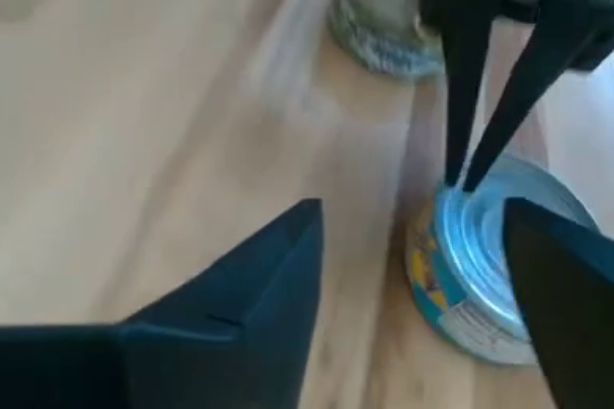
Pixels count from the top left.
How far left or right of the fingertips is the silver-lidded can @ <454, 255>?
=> From here, 19 mm to the right.
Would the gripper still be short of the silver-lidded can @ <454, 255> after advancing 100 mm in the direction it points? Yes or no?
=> No
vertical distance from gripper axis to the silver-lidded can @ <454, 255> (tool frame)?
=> Target offset 50 mm down.
